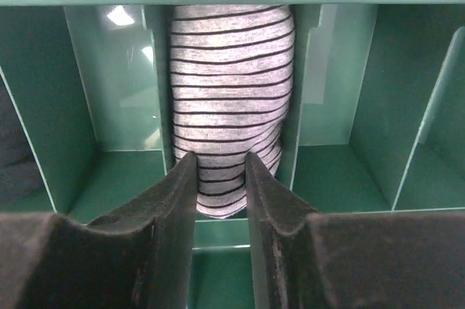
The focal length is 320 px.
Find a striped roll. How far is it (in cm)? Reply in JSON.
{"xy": [232, 51], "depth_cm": 12.6}
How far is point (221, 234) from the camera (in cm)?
26.9
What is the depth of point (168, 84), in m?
0.139
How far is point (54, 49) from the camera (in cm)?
16.0
